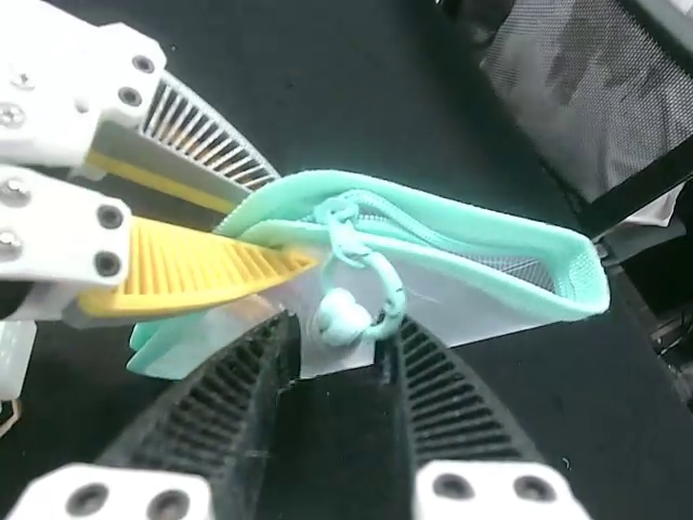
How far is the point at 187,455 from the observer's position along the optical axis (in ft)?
0.27

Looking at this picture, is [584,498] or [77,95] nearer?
[77,95]

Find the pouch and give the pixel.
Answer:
[487, 261]

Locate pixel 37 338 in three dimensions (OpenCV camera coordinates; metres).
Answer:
(-0.172, 0.049, 0.280)

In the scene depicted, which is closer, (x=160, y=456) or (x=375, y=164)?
(x=160, y=456)

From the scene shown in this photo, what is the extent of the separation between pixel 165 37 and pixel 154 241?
34.8cm

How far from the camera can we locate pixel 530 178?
51.5cm

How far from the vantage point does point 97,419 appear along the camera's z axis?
0.27 m

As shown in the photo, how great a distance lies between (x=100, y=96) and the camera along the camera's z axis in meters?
0.13

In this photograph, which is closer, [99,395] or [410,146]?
[99,395]

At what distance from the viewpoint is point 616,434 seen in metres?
0.41

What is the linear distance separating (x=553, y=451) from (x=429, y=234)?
0.31 m

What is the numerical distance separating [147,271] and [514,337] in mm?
354

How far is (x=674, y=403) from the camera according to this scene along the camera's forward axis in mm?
450

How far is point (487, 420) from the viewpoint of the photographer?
0.09 m

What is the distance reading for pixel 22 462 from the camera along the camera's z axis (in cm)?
25.3

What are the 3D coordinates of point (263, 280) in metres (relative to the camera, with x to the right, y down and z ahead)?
(-0.024, 0.009, 0.154)

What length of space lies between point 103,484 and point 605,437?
432 mm
